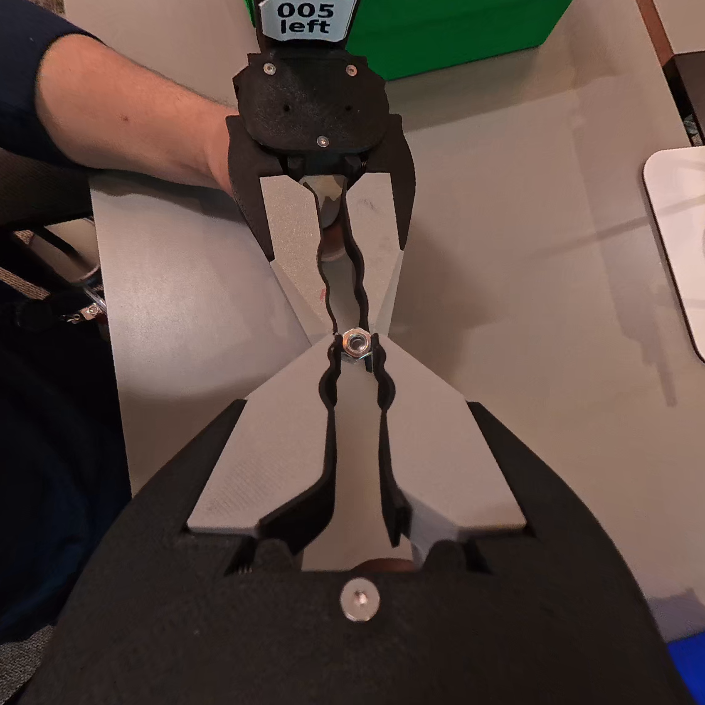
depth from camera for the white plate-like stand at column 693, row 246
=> About 0.323 m
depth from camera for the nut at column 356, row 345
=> About 0.152 m
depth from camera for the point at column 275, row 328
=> About 0.287 m
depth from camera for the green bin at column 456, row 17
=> About 0.296 m
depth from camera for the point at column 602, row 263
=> About 0.318 m
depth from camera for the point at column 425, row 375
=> About 0.106 m
